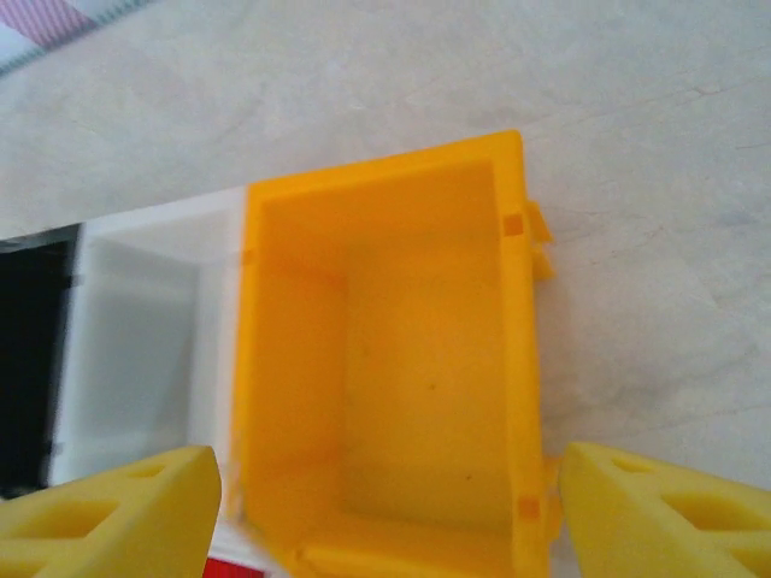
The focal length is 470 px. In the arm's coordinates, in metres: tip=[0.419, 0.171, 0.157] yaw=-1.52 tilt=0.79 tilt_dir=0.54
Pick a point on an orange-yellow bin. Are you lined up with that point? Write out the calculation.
Orange-yellow bin: pixel (387, 422)
Going straight down, the gripper lands at: (517, 426)
Error right in the image ~ -0.065 m
Error up in the image ~ 0.000 m
Image right, in the arm's axes = (cos(yaw), sin(yaw)) = (cos(-1.52), sin(-1.52)) = (0.051, -0.999)
Image up, in the arm's axes = (-sin(yaw), cos(yaw)) = (0.999, 0.051)
Move = error right * image right + error up * image up = -0.065 * (0.051, -0.999) + 0.000 * (0.999, 0.051) = (-0.003, 0.065) m
New position = tip + move = (0.419, 0.171) + (-0.003, 0.065) = (0.416, 0.236) m
Distance to move = sqrt((-0.003)**2 + 0.065**2) = 0.065 m
Lined up (within 0.02 m)? 0.065 >= 0.02, so no
